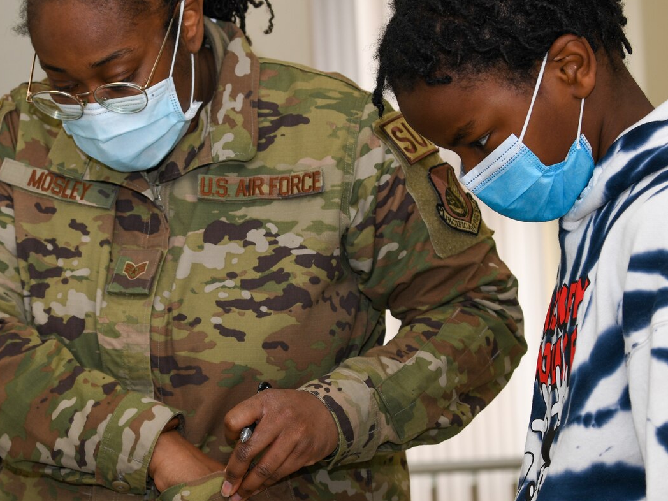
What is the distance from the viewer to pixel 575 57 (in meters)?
1.34

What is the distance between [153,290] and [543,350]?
1.81 feet

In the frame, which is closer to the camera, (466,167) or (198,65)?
(466,167)

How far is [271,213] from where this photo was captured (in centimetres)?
168

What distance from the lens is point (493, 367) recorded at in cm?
176

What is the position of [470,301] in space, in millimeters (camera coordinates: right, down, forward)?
(201, 75, 1735)

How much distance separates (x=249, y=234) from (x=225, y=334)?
151 millimetres

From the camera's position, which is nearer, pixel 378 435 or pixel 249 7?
pixel 378 435

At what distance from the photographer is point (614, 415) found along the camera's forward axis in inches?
46.1

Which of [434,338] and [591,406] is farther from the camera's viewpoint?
[434,338]

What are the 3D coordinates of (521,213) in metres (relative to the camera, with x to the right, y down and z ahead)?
(0.23, -0.04, 1.43)

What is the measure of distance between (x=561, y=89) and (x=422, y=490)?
14.2 feet

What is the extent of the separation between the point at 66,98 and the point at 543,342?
2.47 ft

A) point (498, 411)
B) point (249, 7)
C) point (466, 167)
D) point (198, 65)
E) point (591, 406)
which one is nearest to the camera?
point (591, 406)

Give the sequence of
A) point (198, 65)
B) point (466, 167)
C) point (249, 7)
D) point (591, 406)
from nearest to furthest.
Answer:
point (591, 406) → point (466, 167) → point (198, 65) → point (249, 7)

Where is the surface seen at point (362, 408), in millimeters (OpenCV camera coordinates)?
(37, 208, 1546)

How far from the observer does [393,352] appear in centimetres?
164

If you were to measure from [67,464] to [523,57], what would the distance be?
2.55ft

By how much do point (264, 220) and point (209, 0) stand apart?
421mm

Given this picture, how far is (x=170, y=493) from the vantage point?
1.49 metres

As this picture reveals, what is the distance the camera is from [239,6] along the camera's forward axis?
1.90m

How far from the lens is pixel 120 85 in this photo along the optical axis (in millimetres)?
1624

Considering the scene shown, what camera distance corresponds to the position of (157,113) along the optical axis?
1653 mm
